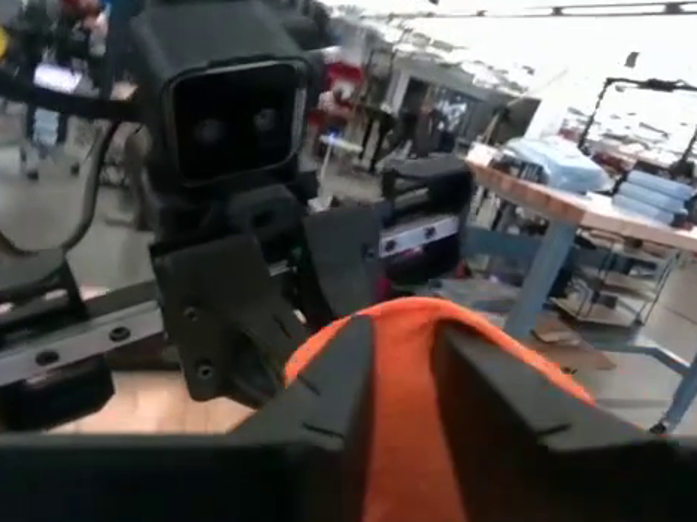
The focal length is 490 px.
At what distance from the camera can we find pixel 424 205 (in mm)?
209

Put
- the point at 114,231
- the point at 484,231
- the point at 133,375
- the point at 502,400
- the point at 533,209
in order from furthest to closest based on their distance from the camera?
the point at 114,231 → the point at 484,231 → the point at 533,209 → the point at 133,375 → the point at 502,400

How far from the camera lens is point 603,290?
7.885 ft

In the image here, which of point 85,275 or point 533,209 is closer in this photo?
point 533,209

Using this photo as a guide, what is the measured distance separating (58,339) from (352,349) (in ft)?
0.386

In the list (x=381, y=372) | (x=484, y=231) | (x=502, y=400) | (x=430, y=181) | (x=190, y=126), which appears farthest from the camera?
(x=484, y=231)

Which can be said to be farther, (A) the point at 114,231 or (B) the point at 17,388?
(A) the point at 114,231

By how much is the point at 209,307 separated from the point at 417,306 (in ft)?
0.254

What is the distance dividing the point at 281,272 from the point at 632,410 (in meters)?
2.190

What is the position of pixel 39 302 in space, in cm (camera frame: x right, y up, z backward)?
(-9.9, -1.3, -15.4)

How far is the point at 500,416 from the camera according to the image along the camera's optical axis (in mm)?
70

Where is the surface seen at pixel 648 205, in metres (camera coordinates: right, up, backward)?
(1.052, 0.196, -1.665)

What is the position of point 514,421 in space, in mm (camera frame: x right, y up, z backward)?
(23, -22, -65)

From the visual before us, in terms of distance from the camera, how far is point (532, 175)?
1.772m

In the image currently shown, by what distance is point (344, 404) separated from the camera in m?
0.066

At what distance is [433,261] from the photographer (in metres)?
0.218

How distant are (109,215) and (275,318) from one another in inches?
121.50

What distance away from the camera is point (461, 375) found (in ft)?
0.281

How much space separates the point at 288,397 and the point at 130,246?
9.320 ft

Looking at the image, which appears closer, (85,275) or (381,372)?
(381,372)

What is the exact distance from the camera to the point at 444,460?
93 millimetres

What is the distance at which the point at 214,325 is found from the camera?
0.493 ft

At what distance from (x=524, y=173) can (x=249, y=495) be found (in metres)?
1.898
